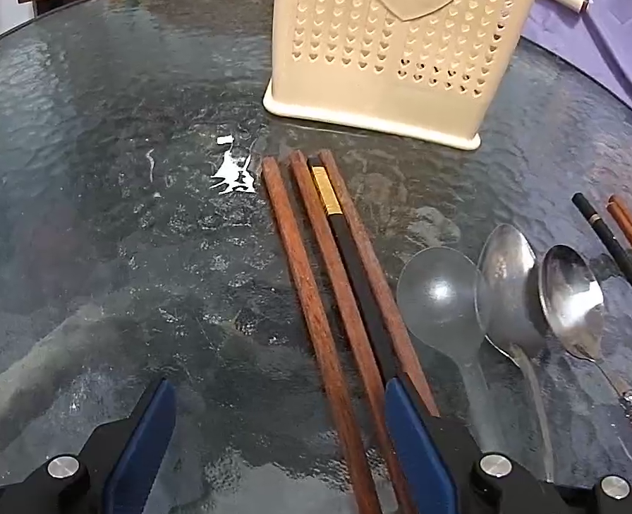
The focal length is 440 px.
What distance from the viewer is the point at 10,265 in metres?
0.147

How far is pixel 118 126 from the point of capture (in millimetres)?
220

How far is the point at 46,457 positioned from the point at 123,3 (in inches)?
18.75

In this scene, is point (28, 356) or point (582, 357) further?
point (582, 357)

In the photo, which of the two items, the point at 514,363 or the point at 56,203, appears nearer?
the point at 514,363

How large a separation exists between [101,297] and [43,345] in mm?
29

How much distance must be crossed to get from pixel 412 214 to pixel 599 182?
18.0 centimetres

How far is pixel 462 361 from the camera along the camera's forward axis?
0.149 meters

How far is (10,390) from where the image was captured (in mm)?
114

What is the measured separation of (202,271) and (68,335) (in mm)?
56

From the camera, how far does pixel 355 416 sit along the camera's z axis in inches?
5.14

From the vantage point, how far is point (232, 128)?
0.752 ft

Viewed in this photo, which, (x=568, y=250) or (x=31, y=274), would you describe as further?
(x=568, y=250)

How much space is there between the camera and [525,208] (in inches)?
8.76

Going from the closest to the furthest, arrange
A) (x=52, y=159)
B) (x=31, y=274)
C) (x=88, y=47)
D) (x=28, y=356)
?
(x=28, y=356), (x=31, y=274), (x=52, y=159), (x=88, y=47)

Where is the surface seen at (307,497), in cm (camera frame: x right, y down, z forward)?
(-0.1, 6.9, 11.1)

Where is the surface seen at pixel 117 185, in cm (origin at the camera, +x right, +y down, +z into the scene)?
(-9.3, -3.4, 18.6)

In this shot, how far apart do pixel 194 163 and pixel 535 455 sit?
0.195m

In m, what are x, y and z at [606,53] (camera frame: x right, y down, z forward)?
(0.534, -0.368, 0.589)

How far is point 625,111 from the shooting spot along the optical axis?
1.375 ft

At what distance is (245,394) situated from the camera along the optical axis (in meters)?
0.131

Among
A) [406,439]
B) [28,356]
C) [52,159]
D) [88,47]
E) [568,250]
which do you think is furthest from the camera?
[88,47]

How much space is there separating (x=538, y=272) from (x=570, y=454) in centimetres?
7.3
